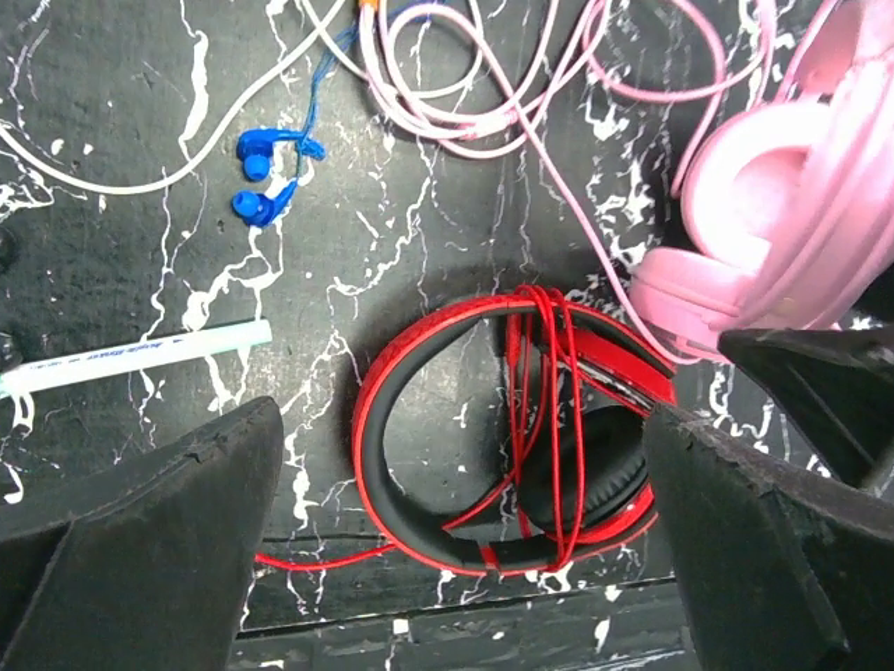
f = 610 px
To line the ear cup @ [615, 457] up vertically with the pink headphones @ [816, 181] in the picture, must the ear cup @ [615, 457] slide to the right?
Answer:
Yes.
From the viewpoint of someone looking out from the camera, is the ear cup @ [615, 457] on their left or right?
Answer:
Right.
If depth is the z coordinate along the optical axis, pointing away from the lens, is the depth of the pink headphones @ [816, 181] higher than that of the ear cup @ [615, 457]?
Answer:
No.
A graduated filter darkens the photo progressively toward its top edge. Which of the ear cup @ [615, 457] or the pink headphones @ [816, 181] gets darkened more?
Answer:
The pink headphones.
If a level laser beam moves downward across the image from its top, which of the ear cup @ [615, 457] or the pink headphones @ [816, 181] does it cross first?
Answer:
The pink headphones.
